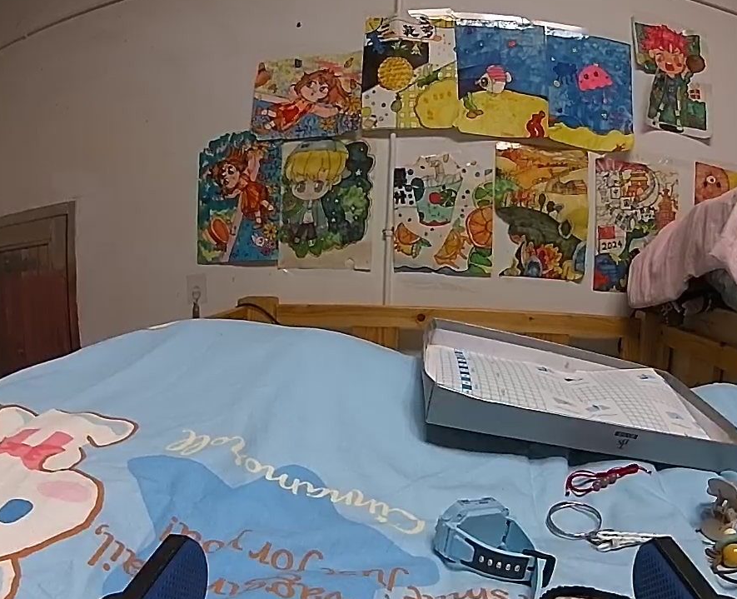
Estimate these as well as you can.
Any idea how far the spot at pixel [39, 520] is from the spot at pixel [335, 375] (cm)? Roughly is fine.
31 cm

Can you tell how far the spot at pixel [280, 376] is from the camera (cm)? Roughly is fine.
46 cm

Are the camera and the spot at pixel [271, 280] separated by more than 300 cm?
no

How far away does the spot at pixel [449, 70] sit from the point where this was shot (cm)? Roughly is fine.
129 cm

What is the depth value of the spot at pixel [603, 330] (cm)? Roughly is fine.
125 cm

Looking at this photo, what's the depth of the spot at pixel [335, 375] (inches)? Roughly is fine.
19 in

